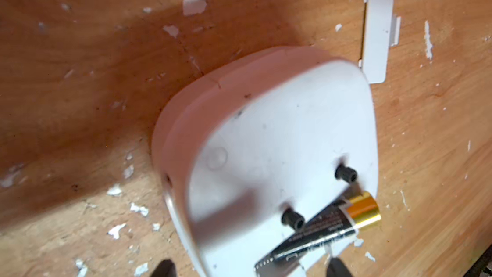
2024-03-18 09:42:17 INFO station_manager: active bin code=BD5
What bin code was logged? BD5
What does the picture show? A rounded white plastic object with two black pegs and a black and gold battery sits on a worn wooden surface scattered with white flakes.
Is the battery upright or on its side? The battery is lying on its side.
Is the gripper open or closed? Open
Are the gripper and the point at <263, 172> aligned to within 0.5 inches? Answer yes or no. No
